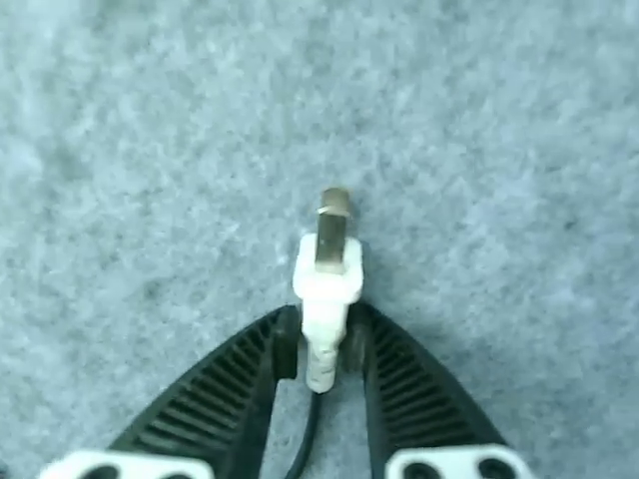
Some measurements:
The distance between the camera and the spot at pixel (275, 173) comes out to 105 millimetres.
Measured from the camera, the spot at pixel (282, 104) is 100 millimetres away.
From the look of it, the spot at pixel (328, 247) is 91 millimetres from the camera.
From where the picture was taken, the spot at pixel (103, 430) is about 136 millimetres away.
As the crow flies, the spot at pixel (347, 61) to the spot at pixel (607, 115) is 56 millimetres.
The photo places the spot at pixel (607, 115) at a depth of 96 millimetres.
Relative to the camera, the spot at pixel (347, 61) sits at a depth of 96 millimetres.
